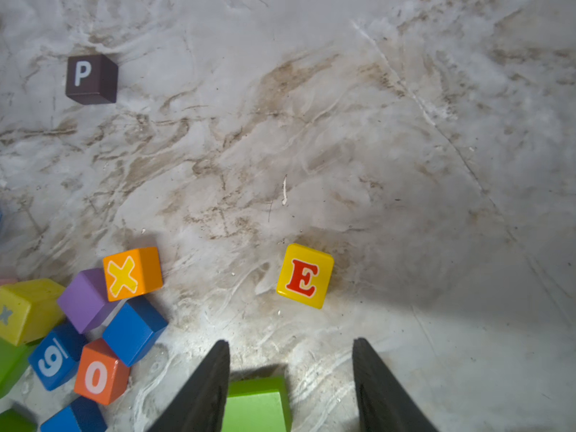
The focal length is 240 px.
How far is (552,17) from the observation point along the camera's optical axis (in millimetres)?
144

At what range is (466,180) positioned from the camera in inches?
5.82

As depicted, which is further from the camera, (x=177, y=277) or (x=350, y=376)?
(x=177, y=277)

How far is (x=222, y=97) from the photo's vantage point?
0.588 ft

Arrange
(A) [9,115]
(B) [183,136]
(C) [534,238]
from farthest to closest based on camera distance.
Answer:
(A) [9,115]
(B) [183,136]
(C) [534,238]

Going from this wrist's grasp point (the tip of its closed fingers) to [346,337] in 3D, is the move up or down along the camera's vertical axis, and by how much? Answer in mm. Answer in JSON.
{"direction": "down", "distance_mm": 22}

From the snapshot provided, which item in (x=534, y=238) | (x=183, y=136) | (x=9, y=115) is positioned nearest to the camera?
(x=534, y=238)

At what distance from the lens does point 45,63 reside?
0.209 meters

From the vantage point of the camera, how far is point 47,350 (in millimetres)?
173

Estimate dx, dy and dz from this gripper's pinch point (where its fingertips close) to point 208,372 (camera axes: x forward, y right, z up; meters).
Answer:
(-0.019, -0.027, 0.005)

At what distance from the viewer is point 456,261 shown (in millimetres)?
147

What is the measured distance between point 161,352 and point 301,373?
0.331 ft

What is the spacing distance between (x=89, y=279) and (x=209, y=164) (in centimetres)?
11.2

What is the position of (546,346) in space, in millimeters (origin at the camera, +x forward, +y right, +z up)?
(137, 149, -70)

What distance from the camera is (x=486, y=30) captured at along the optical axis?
150 mm

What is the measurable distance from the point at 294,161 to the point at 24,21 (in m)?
0.272

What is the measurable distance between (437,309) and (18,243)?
31.9 cm

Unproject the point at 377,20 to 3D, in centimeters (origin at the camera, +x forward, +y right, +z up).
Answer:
(16.3, 6.1, 12.4)

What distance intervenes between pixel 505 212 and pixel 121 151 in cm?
27.0

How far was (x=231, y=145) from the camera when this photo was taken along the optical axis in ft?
0.576

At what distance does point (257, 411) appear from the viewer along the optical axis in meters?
0.145

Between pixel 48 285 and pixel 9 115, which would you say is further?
pixel 9 115

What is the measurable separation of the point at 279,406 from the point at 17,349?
193 mm

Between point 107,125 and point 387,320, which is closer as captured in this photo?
point 387,320

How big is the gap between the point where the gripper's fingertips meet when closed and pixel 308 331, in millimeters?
68

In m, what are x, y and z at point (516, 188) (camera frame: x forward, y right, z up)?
(0.143, 0.138, 0.015)

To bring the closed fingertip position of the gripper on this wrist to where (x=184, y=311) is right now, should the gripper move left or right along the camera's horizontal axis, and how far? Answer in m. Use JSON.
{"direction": "left", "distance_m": 0.075}
